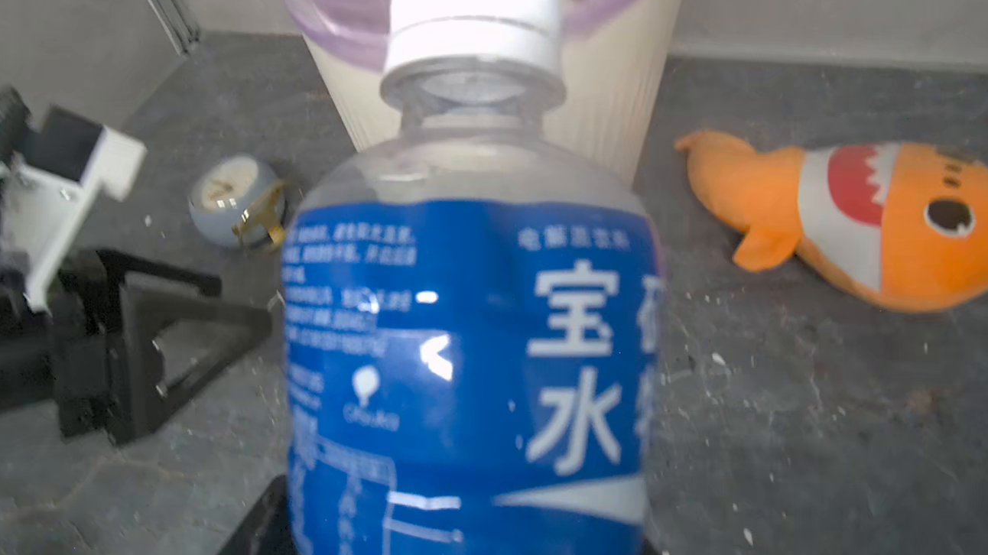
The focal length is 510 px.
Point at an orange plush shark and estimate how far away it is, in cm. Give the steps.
Location: (901, 219)
Edges: (847, 291), (856, 145)
Span in the image = sqrt((856 - 847)^2 + (291 - 145)^2) = 146 px
Physical span ≈ 9.4 cm
Distance from the camera = focal length * physical span / span in the image = 510 * 9.4 / 146 = 32.8 cm
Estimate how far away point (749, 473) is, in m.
0.326
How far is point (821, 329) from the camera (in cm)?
37.2
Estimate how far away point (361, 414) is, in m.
0.066
